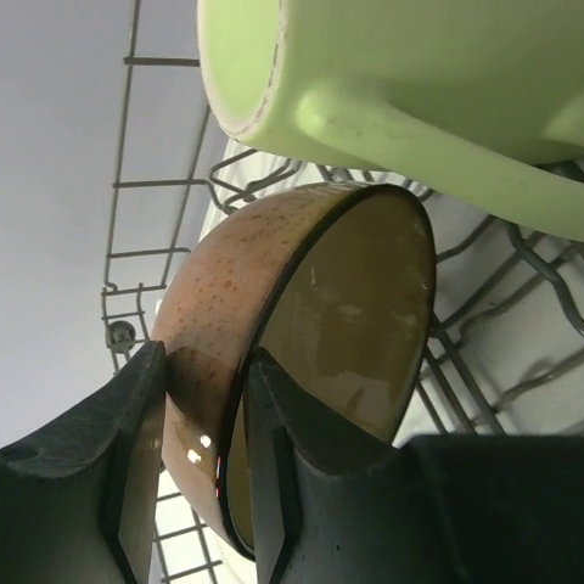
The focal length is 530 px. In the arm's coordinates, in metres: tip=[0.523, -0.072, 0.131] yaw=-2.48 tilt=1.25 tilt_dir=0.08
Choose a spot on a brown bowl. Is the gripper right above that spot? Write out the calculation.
Brown bowl: at (260, 270)
Where the gripper would land: (508, 303)
Gap right in the picture ≈ 0.013 m, ignoring height (the point only appears left of the landing spot because of the viewpoint)
Gap up in the picture ≈ 0.028 m
Picture right, in the arm's axes = (cos(yaw), sin(yaw)) = (cos(-2.48), sin(-2.48)) = (-0.789, -0.614)
Picture up, in the arm's axes = (-sin(yaw), cos(yaw)) = (0.614, -0.789)
Move = gap right × picture right + gap up × picture up = 0.013 × (-0.789, -0.614) + 0.028 × (0.614, -0.789) = (0.007, -0.030) m
New position = tip + move = (0.523, -0.072) + (0.007, -0.030) = (0.530, -0.102) m
Distance to move = √(0.007² + (-0.030)²) = 0.031 m
Lined up (within 0.02 m)? 0.031 ≥ 0.02, so no
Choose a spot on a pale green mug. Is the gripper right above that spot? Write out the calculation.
Pale green mug: at (447, 91)
Where the gripper would land: (508, 303)
Gap right in the picture ≈ 0.038 m, ignoring height (the point only appears left of the landing spot because of the viewpoint)
Gap up in the picture ≈ 0.070 m
Picture right, in the arm's axes = (cos(yaw), sin(yaw)) = (cos(-2.48), sin(-2.48)) = (-0.789, -0.614)
Picture up, in the arm's axes = (-sin(yaw), cos(yaw)) = (0.614, -0.789)
Move = gap right × picture right + gap up × picture up = 0.038 × (-0.789, -0.614) + 0.070 × (0.614, -0.789) = (0.013, -0.079) m
New position = tip + move = (0.523, -0.072) + (0.013, -0.079) = (0.536, -0.151) m
Distance to move = √(0.013² + (-0.079)²) = 0.080 m
Lined up (within 0.02 m)? 0.080 ≥ 0.02, so no
